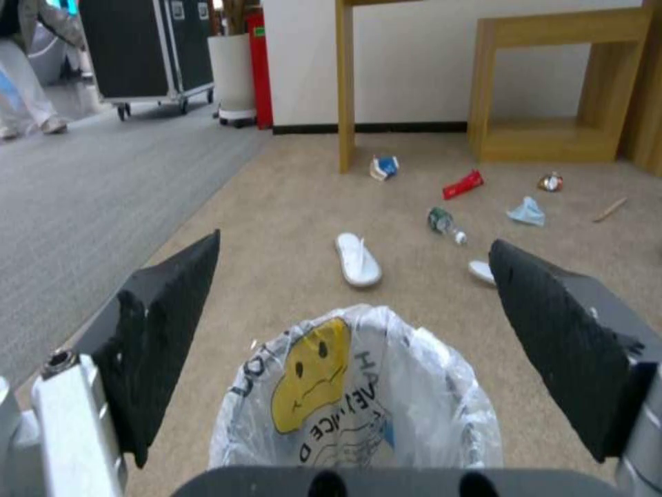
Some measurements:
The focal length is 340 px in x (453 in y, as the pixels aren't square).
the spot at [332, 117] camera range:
215 centimeters
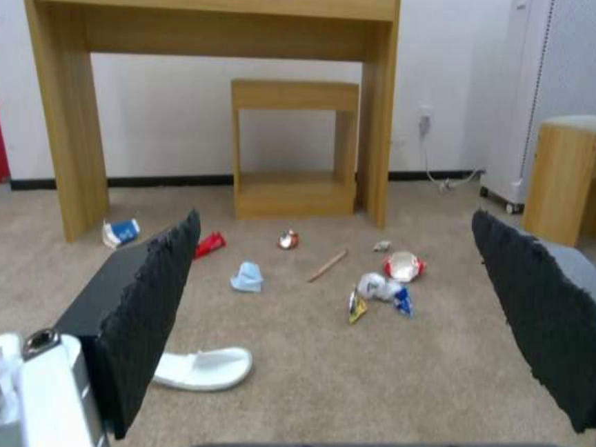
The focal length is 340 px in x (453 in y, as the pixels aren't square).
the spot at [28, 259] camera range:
125 centimeters
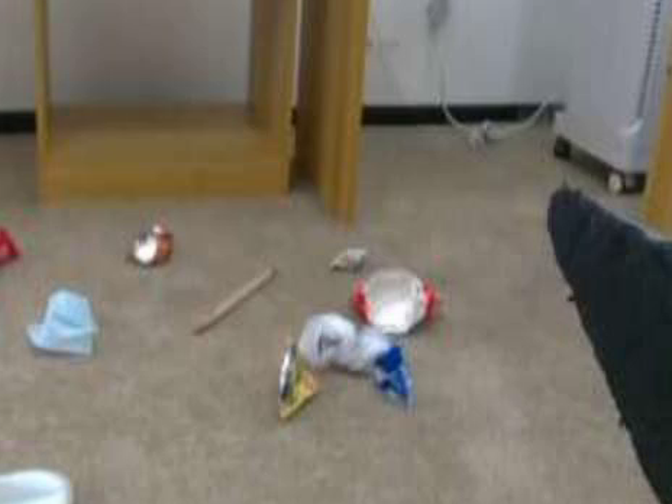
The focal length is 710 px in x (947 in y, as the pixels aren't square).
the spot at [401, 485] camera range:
90 centimeters
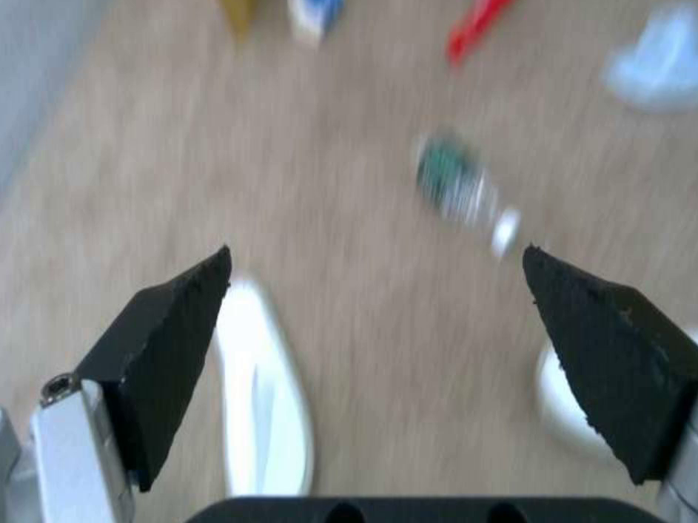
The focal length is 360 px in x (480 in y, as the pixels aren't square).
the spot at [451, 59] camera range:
58 centimeters
